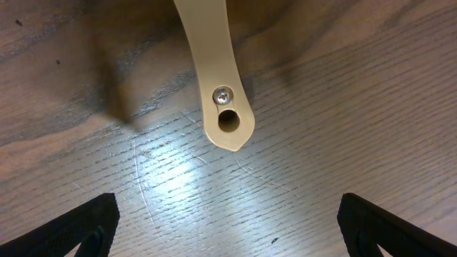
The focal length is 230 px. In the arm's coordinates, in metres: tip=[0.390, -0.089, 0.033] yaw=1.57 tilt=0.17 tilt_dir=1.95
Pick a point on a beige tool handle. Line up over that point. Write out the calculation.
Beige tool handle: at (229, 122)
Where the gripper would land: (214, 160)
Offset right in the picture ≈ 0.007 m
Offset up in the picture ≈ 0.028 m
Picture right, in the arm's axes = (cos(yaw), sin(yaw)) = (cos(1.57), sin(1.57)) = (0.001, 1.000)
Picture up, in the arm's axes = (-sin(yaw), cos(yaw)) = (-1.000, 0.001)
Move = offset right × picture right + offset up × picture up = 0.007 × (0.001, 1.000) + 0.028 × (-1.000, 0.001) = (-0.028, 0.007) m
New position = tip + move = (0.390, -0.089) + (-0.028, 0.007) = (0.362, -0.082) m
Distance to move = √((-0.028)² + 0.007²) = 0.029 m
Lined up before the move (within 0.02 m)? 0.029 ≥ 0.02, so no
